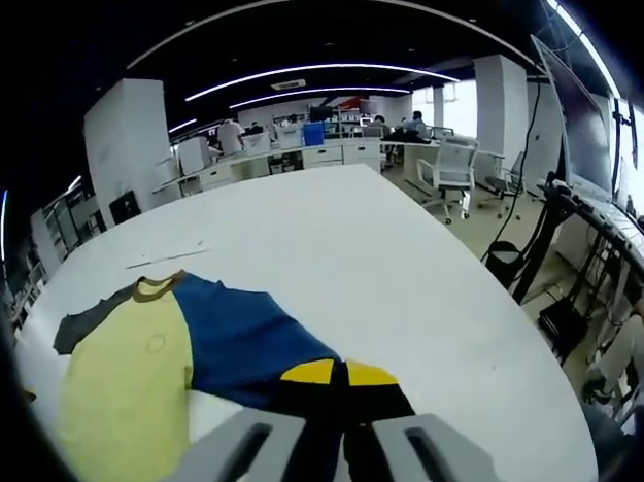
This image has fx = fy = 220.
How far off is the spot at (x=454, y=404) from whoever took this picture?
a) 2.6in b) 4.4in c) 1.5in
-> b
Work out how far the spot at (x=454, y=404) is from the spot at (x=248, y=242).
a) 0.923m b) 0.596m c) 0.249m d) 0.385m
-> d
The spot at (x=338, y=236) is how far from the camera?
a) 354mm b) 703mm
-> a
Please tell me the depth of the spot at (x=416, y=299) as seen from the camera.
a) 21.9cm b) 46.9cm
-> a
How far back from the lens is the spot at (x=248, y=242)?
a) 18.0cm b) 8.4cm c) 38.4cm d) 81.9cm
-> c
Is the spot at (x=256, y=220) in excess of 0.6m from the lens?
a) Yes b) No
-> b
